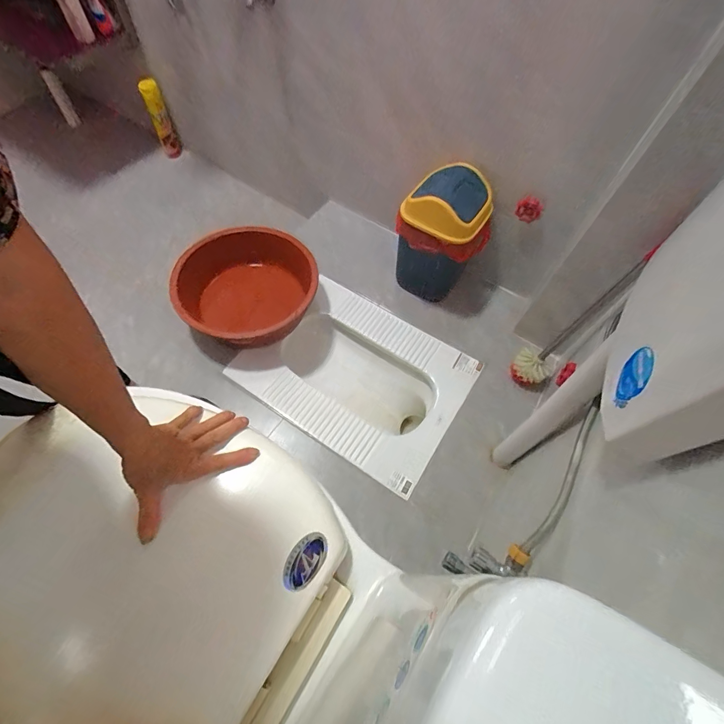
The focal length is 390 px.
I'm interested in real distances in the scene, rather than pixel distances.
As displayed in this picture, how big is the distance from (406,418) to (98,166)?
1.676m

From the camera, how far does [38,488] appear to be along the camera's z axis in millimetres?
451

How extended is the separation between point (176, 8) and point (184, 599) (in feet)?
5.055

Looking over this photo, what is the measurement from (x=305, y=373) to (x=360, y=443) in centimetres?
33.2

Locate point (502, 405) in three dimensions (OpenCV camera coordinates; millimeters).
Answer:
(367, 114, 1008)

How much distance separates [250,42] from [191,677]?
4.544 feet

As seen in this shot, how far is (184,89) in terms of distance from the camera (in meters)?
1.374

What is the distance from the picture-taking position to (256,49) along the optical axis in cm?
107.1

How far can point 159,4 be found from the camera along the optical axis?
1177 mm

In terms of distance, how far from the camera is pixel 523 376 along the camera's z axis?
1034mm

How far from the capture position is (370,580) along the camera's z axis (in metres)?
0.476

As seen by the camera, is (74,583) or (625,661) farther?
(74,583)

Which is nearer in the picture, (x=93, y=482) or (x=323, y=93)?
(x=93, y=482)

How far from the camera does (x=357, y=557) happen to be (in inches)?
19.16

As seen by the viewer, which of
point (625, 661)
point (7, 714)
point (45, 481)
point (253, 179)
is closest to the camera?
point (625, 661)

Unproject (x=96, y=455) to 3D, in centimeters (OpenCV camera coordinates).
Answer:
(-33.2, 11.6, 48.1)

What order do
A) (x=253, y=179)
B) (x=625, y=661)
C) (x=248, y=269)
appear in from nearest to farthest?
(x=625, y=661), (x=248, y=269), (x=253, y=179)

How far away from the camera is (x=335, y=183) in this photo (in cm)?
135.7

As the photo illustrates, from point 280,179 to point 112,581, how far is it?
4.606 ft

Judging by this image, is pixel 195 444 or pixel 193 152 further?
pixel 193 152

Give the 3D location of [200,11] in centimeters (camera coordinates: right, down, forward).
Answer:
(-45.3, -98.6, 108.2)

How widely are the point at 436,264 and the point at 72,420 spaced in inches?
38.22

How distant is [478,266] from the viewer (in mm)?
1294
